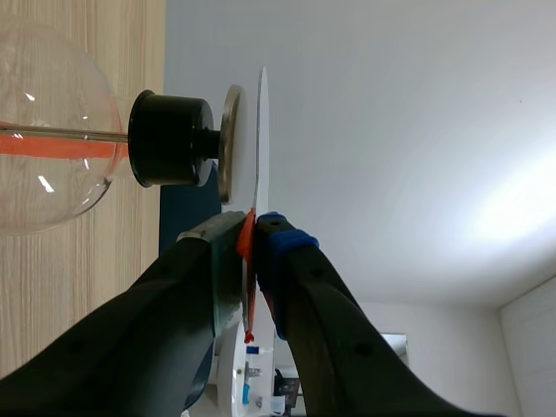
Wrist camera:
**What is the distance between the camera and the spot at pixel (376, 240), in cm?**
206.5 centimetres.

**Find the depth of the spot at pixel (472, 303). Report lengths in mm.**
2686 millimetres.

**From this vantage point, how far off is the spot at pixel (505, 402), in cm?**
242.2 centimetres.

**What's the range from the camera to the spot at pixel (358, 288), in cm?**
261.3 centimetres.

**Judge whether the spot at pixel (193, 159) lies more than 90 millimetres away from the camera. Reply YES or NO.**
YES.

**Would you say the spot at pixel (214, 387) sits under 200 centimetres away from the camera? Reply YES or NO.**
NO.

